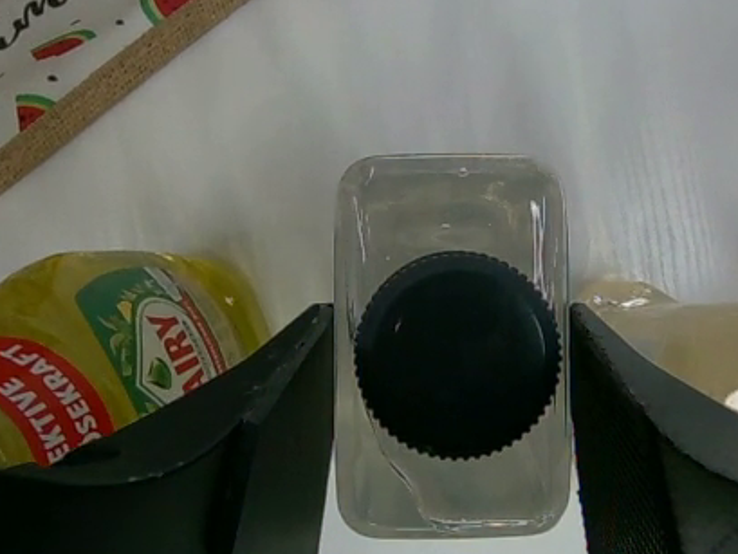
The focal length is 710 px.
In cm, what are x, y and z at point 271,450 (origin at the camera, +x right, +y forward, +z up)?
(-1.1, 8.6, -2.0)

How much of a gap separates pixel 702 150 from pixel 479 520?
22.5 centimetres

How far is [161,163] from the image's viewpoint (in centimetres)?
31.6

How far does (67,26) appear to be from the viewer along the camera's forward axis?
26.4cm

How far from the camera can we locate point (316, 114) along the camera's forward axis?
30.9cm

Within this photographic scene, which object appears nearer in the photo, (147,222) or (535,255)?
(535,255)

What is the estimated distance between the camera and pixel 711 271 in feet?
0.97

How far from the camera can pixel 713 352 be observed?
6.44 inches

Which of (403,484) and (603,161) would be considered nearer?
(403,484)

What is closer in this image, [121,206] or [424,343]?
[424,343]

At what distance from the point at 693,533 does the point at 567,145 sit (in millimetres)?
253

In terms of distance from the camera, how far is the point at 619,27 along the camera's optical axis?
0.29 m

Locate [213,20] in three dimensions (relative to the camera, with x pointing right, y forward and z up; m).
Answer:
(-0.067, 0.308, 0.112)

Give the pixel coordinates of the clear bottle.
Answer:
(452,213)

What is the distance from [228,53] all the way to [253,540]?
0.27 metres

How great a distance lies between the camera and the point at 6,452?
14.5 centimetres

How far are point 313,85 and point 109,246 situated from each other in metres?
0.11

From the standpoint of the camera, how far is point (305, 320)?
0.439 feet
